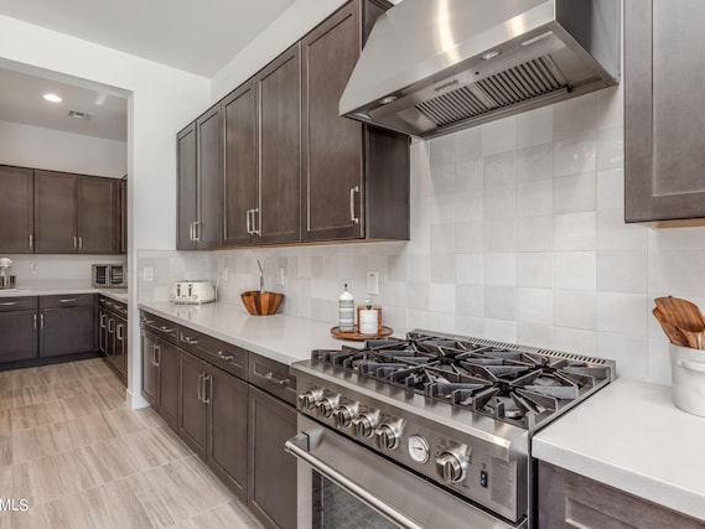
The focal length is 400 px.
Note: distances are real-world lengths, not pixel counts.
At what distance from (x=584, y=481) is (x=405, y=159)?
1418mm

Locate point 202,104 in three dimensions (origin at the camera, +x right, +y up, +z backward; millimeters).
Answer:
(-1402, 1491, -3650)

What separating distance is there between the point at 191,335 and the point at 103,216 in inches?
148

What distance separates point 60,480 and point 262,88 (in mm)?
2516

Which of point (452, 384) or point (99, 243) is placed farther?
point (99, 243)

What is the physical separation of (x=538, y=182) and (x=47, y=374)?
5.02 meters

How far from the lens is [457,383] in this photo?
1.10 metres

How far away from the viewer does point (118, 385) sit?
3.79m

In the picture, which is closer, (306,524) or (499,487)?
(499,487)

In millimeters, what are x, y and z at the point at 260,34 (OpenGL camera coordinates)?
(-693, 1734, -2963)

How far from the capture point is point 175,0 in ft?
8.28

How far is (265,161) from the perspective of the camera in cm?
228

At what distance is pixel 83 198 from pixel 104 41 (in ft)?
8.56

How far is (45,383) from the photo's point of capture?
3.86 metres

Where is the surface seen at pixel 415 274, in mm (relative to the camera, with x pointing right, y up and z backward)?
(289, -46, -1846)

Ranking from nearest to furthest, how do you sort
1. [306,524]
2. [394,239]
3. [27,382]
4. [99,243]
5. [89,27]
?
1. [306,524]
2. [394,239]
3. [89,27]
4. [27,382]
5. [99,243]

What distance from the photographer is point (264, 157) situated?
7.52 feet

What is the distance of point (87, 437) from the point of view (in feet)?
8.83

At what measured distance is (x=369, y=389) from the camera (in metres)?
1.13

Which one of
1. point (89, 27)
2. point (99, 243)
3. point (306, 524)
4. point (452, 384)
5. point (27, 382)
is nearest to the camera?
point (452, 384)

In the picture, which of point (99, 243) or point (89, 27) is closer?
point (89, 27)

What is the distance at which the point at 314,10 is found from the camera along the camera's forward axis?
8.05ft

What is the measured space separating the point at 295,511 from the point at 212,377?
865 mm
